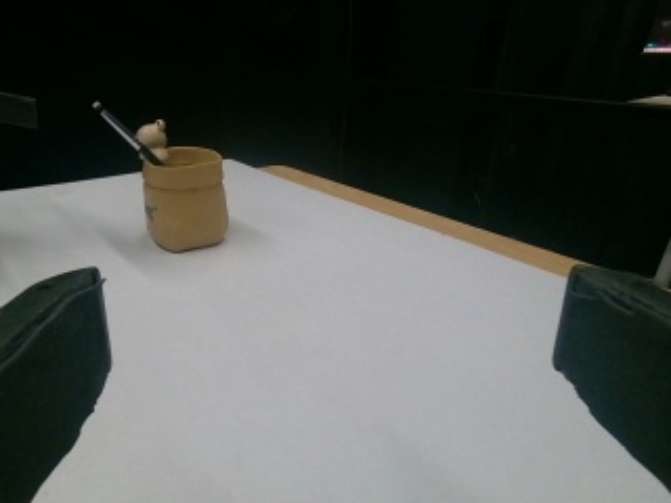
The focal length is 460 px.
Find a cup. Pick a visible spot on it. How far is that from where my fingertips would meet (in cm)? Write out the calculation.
Where the fingertips would meet: at (324, 278), depth ≈ 11.2 cm
Cup: at (183, 195), depth ≈ 37.9 cm
Ahead = object depth - fingertip depth = 37.9 - 11.2 = 26.7 cm
Right of the fingertips ≈ -9.6 cm
Down from the fingertips ≈ -5.3 cm
Distance = √(ahead² + right² + down²) = √(26.7² + (-9.6)² + (-5.3)²) = 28.9 cm
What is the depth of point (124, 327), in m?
0.292
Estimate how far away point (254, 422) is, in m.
0.222
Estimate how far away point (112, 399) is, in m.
0.233
